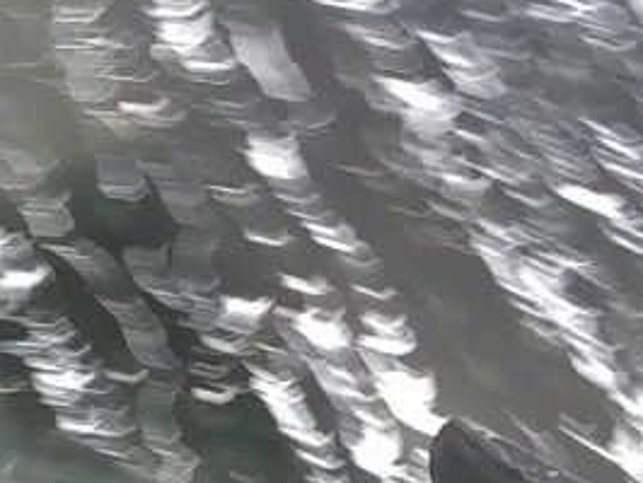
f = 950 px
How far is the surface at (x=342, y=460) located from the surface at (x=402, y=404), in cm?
5.4
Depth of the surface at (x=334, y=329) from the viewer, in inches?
21.7
